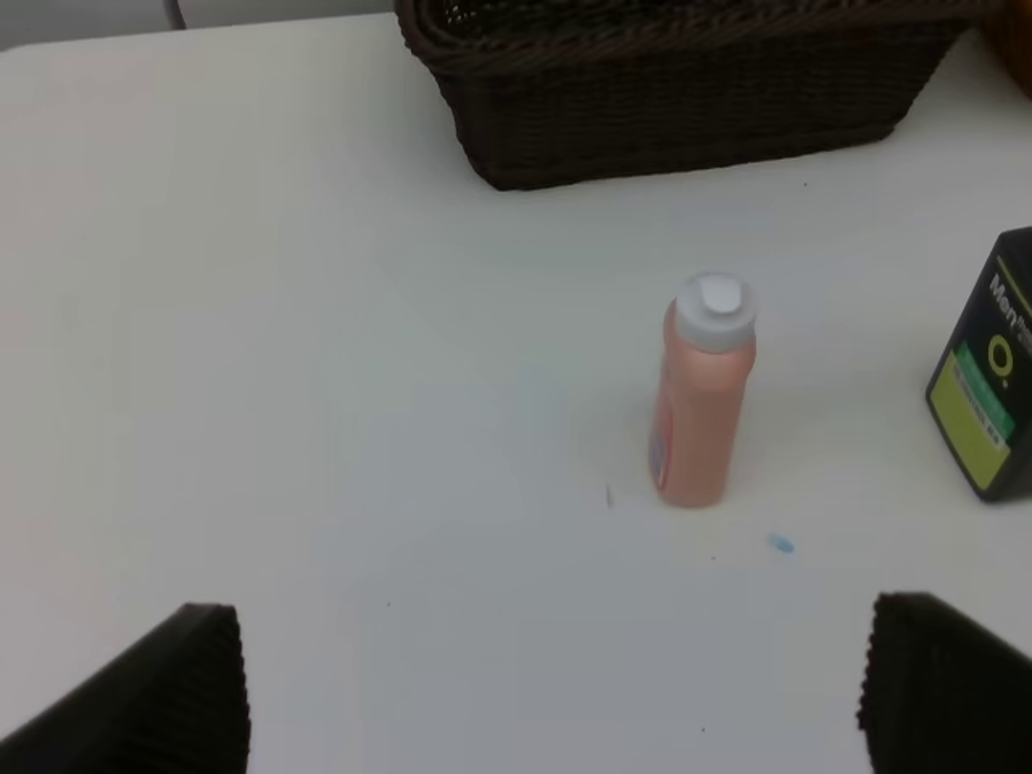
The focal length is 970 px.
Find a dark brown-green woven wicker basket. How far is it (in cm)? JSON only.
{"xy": [565, 92], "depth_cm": 50.4}
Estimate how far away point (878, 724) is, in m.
0.12
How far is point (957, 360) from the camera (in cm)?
41.1
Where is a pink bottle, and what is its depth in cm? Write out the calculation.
Pixel: (711, 321)
Edge pixels: (660, 385), (742, 395)
Size in the image = √((742 − 660)² + (395 − 385)²) = 83 px
Actual size ≈ 3.1 cm
Distance = focal length × actual size / size in the image = 970 × 3.1 / 83 = 36.2 cm
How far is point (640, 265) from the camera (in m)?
0.52
